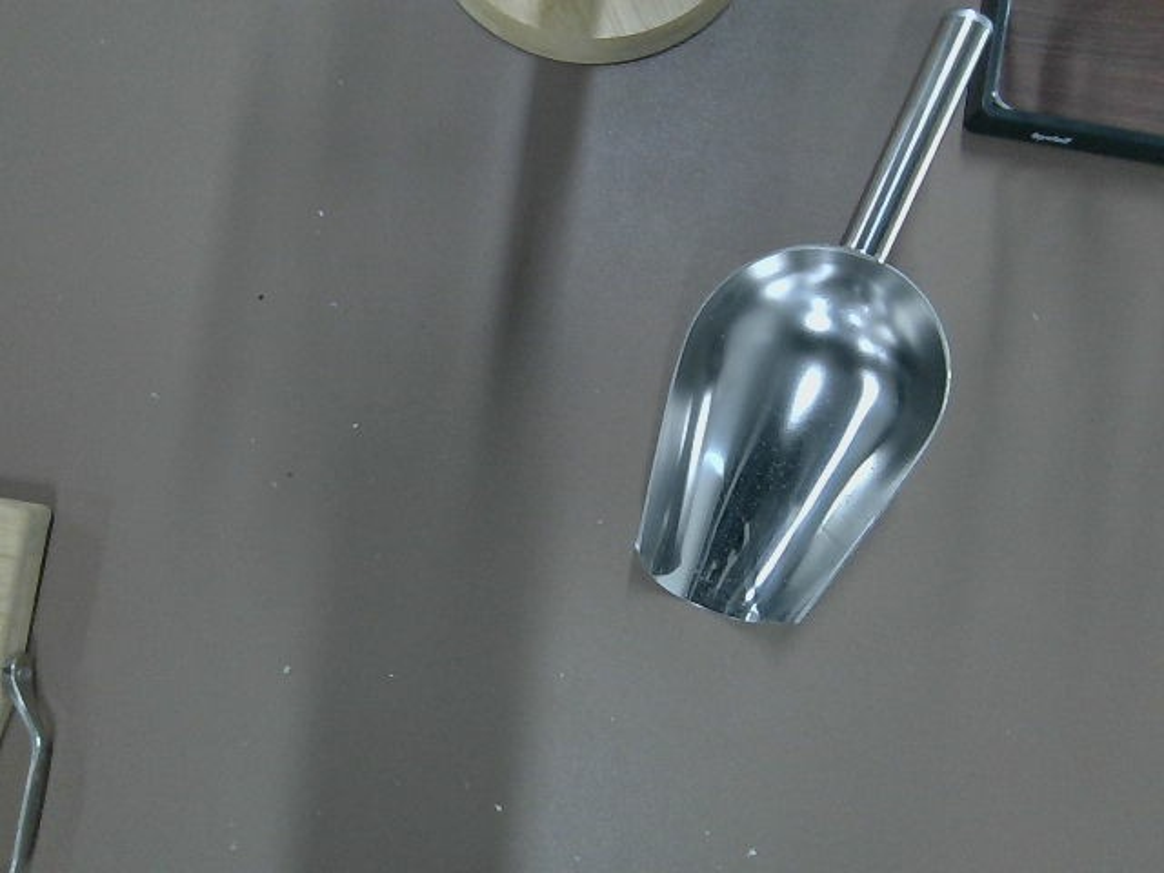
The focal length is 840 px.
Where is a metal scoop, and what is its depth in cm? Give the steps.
Pixel: (806, 401)
Endpoints: (759, 260), (948, 383)
Size in the image = √((948 - 759)² + (383 - 260)²) = 225 px
Actual size ≈ 8.2 cm
Depth = focal length · actual size / size in the image = 840 · 8.2 / 225 = 30.6 cm
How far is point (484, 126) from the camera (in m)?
0.360
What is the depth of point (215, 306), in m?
0.357
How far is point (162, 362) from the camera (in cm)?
35.6
